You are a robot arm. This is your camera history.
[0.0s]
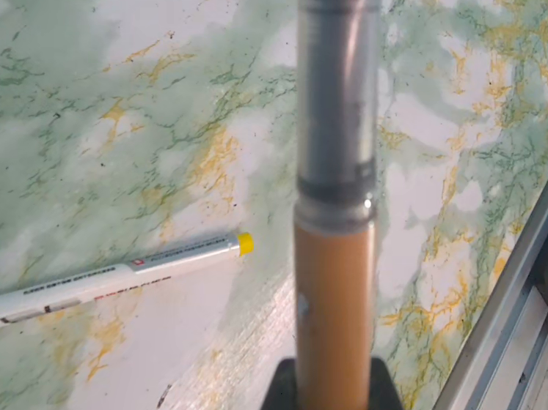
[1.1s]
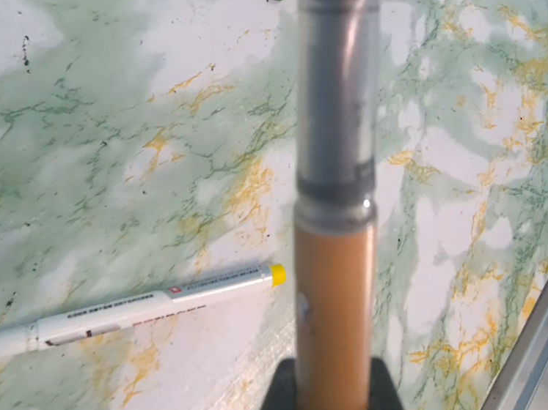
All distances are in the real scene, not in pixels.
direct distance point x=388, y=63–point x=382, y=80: 12 mm
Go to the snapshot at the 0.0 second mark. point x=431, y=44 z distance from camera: 319 mm
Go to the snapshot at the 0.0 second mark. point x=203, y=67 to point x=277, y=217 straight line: 79 mm
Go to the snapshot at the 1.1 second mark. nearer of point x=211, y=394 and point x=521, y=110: Point x=211, y=394
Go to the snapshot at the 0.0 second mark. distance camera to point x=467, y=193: 322 mm
